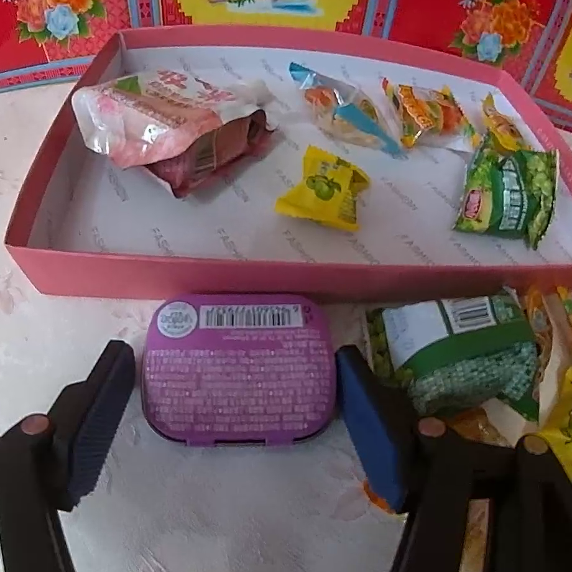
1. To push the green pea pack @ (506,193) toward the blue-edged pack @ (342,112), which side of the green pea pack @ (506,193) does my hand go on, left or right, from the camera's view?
right
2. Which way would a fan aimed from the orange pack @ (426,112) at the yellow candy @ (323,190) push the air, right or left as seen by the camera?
left
